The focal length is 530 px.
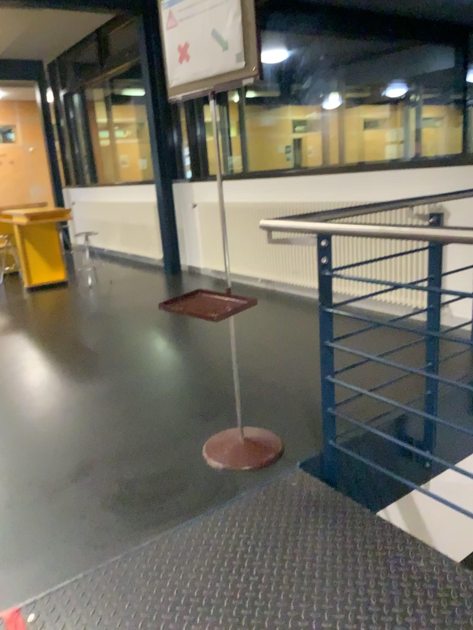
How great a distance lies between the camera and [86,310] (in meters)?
4.92

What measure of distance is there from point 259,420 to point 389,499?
68cm

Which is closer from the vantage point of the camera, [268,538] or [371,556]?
[371,556]

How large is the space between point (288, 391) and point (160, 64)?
1.72 meters

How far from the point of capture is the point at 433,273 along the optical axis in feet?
5.74

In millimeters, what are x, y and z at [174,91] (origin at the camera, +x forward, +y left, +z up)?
(2043, 234, 841)

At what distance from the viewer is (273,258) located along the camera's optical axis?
4906 mm

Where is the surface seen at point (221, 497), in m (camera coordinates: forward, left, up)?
(1.99, 0.05, -0.71)

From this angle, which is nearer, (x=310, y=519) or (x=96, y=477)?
(x=310, y=519)

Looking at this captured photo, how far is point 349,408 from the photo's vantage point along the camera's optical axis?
248 centimetres

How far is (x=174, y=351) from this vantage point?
365 centimetres

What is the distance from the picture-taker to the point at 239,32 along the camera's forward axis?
172cm

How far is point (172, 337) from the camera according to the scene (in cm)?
396

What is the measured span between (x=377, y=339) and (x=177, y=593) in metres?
1.80

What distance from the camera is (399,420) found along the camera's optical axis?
2.40 meters

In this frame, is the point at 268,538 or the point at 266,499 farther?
the point at 266,499

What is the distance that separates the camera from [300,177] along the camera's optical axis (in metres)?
4.70

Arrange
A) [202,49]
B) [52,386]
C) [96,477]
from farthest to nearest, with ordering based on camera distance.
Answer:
[52,386]
[96,477]
[202,49]

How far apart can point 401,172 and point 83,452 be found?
286cm

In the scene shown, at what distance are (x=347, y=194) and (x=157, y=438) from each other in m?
2.68

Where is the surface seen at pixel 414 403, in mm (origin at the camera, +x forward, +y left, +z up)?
(2342, -792, -425)

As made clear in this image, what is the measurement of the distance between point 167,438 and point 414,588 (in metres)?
1.28

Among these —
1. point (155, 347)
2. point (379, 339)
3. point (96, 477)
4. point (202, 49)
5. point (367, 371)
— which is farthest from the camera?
point (155, 347)
